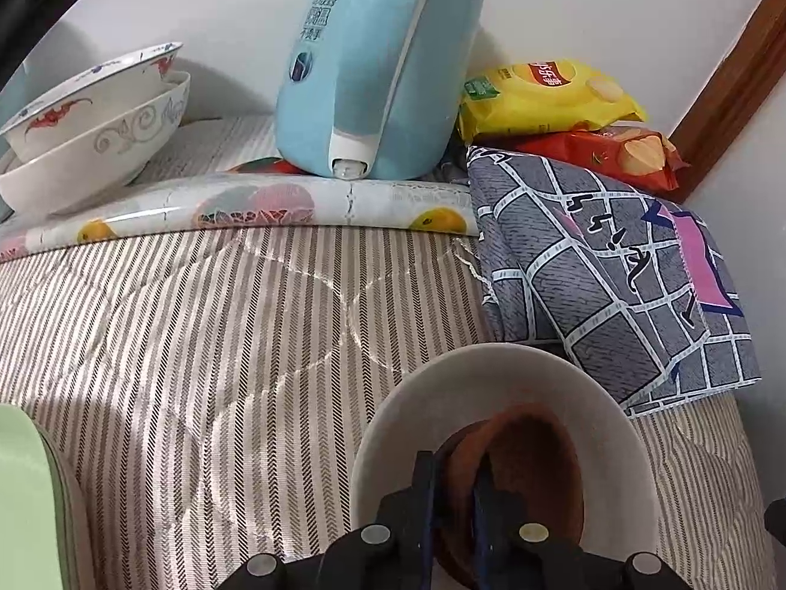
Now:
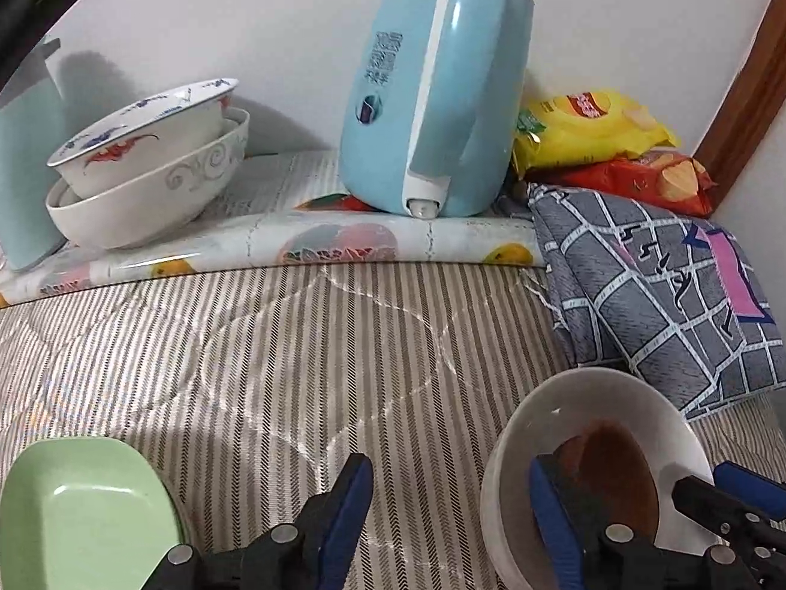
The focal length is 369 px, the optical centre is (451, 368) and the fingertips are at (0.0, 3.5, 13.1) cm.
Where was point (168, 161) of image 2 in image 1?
[97, 124]
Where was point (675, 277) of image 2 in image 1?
[631, 255]
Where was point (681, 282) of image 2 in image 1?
[638, 262]
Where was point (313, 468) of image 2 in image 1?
[197, 444]
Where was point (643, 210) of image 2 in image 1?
[597, 180]
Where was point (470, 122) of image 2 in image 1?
[390, 76]
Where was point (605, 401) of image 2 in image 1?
[525, 383]
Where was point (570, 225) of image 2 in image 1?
[505, 188]
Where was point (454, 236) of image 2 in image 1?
[377, 198]
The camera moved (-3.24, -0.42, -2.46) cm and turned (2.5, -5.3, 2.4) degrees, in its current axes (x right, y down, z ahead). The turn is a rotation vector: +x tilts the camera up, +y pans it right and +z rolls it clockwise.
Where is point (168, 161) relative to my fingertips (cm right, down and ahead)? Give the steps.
Same point in image 1: (97, 124)
Lens distortion: too large to triangulate
Estimated depth ≈ 16.4 cm
Right of the camera ≈ -19.2 cm
Down from the camera ≈ -14.0 cm
Offset = (right, down, depth) − fingertips = (-19.2, -14.0, 16.4) − (0.0, 3.5, 13.1) = (-19.2, -17.5, 3.3) cm
Between the fingers? no
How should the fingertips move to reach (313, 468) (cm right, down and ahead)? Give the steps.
Same point in image 1: (197, 444)
Lens distortion: too large to triangulate
Estimated depth ≈ 17.0 cm
Right of the camera ≈ -6.9 cm
Down from the camera ≈ 5.0 cm
Offset = (right, down, depth) − fingertips = (-6.9, 5.0, 17.0) − (0.0, 3.5, 13.1) = (-6.9, 1.5, 3.9) cm
Between the fingers? no
